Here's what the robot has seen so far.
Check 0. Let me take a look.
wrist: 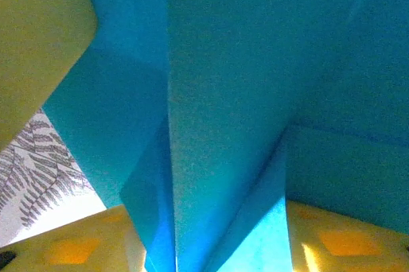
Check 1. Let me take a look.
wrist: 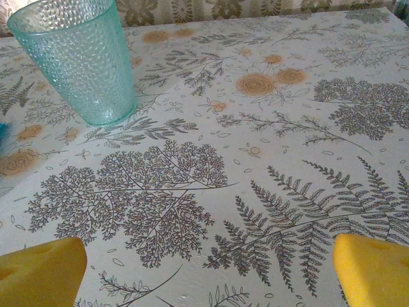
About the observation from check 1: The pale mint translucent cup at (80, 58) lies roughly 16 centimeters from the fingertips.
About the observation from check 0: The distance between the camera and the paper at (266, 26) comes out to 7 centimeters.
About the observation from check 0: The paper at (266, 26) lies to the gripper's right.
